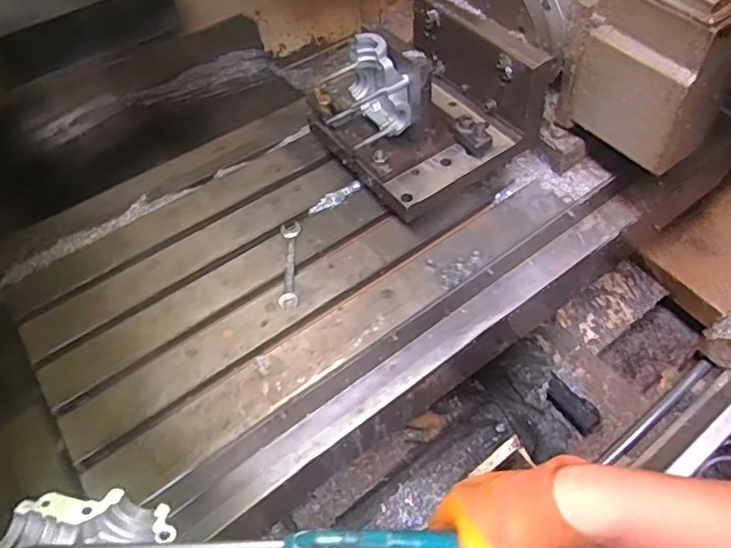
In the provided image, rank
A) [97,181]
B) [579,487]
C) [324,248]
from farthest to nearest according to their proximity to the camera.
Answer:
[97,181] → [324,248] → [579,487]

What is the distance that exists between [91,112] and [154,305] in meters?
1.184

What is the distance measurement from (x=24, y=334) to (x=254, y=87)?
1211mm

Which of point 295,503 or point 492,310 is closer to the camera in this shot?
point 492,310

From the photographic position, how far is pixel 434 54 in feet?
3.692

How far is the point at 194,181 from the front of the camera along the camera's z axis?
123.5cm

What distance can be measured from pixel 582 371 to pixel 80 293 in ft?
3.667

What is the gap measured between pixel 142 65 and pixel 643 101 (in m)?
1.584

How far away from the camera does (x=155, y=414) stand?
91.2 centimetres

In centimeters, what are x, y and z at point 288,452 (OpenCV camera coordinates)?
(-11.5, 27.2, 94.6)

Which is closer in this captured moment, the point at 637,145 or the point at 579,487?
the point at 579,487

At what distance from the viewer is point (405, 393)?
40.38 inches

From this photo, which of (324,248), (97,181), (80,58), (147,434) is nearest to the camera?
(147,434)

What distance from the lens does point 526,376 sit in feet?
4.521

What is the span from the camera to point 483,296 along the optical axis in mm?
1075

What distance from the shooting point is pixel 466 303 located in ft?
3.506

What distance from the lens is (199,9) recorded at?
6.353 ft

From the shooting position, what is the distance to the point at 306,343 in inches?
38.05

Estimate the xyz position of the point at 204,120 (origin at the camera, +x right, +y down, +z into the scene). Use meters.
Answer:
(-0.543, -0.526, 2.044)

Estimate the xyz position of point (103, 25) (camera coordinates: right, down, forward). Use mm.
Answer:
(-743, -712, 1724)

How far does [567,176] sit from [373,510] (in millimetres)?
797

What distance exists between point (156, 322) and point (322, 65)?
5.184 ft

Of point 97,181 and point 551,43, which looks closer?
point 551,43
